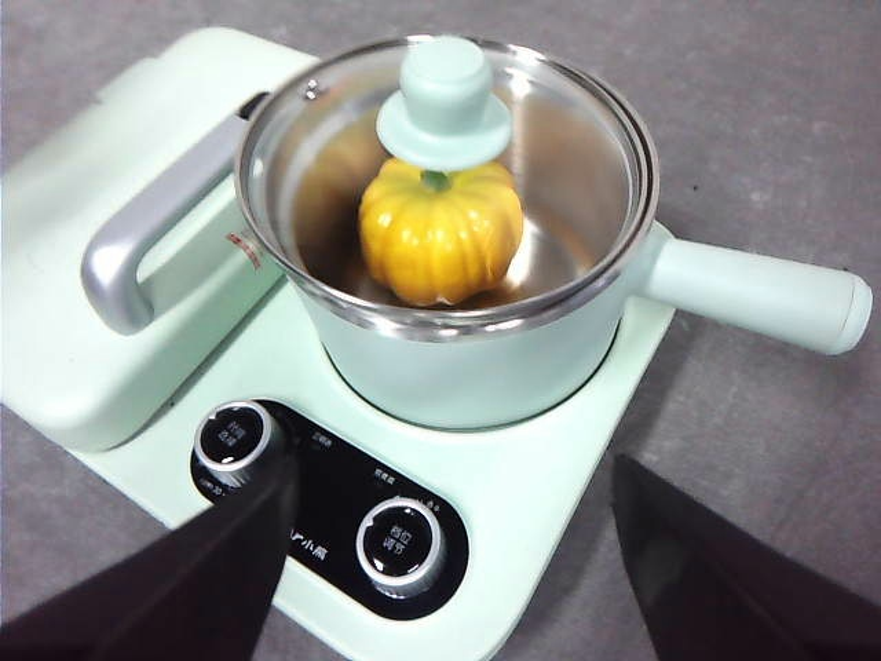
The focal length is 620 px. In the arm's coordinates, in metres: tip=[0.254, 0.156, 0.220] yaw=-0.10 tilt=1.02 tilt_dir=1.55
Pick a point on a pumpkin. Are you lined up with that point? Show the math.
Pumpkin: at (441, 241)
Going straight down, the gripper lands at: (498, 629)
Error right in the image ≈ -0.017 m
Error up in the image ≈ 0.148 m
Image right, in the arm's axes = (cos(yaw), sin(yaw)) = (cos(-0.10), sin(-0.10)) = (0.995, -0.100)
Image up, in the arm's axes = (-sin(yaw), cos(yaw)) = (0.100, 0.995)
Move = error right × image right + error up × image up = -0.017 × (0.995, -0.100) + 0.148 × (0.100, 0.995) = (-0.002, 0.149) m
Target = tip + move = (0.254, 0.156) + (-0.002, 0.149) = (0.252, 0.305) m
Length of the move = √((-0.002)² + 0.149²) = 0.149 m
Lined up (within 0.02 m)? 0.149 ≥ 0.02, so no
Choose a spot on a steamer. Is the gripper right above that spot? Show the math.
Steamer: at (454, 364)
Going straight down, the gripper lands at: (498, 629)
Error right in the image ≈ -0.008 m
Error up in the image ≈ 0.075 m
Image right, in the arm's axes = (cos(yaw), sin(yaw)) = (cos(-0.10), sin(-0.10)) = (0.995, -0.100)
Image up, in the arm's axes = (-sin(yaw), cos(yaw)) = (0.100, 0.995)
Move = error right × image right + error up × image up = -0.008 × (0.995, -0.100) + 0.075 × (0.100, 0.995) = (0.000, 0.075) m
Target = tip + move = (0.254, 0.156) + (0.000, 0.075) = (0.254, 0.231) m
Length of the move = √(0.000² + 0.075²) = 0.075 m
Lined up (within 0.02 m)? 0.075 ≥ 0.02, so no
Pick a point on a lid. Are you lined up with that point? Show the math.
Lid: at (443, 97)
Going straight down, the gripper lands at: (498, 629)
Error right in the image ≈ -0.004 m
Error up in the image ≈ 0.134 m
Image right, in the arm's axes = (cos(yaw), sin(yaw)) = (cos(-0.10), sin(-0.10)) = (0.995, -0.100)
Image up, in the arm's axes = (-sin(yaw), cos(yaw)) = (0.100, 0.995)
Move = error right × image right + error up × image up = -0.004 × (0.995, -0.100) + 0.134 × (0.100, 0.995) = (0.009, 0.134) m
Target = tip + move = (0.254, 0.156) + (0.009, 0.134) = (0.263, 0.290) m
Length of the move = √(0.009² + 0.134²) = 0.134 m
Lined up (within 0.02 m)? 0.134 ≥ 0.02, so no
